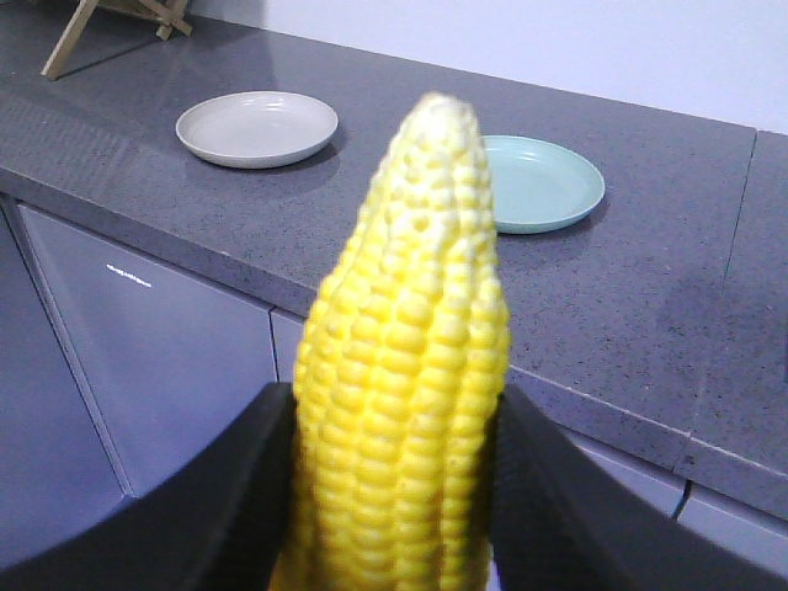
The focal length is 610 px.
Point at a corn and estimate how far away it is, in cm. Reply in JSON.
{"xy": [403, 362], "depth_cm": 10.0}
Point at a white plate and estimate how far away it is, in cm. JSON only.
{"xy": [264, 128], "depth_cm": 83.3}
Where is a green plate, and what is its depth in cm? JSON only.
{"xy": [548, 187], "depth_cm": 70.7}
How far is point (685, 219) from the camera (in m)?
0.67
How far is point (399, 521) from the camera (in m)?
0.10
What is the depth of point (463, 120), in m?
0.10
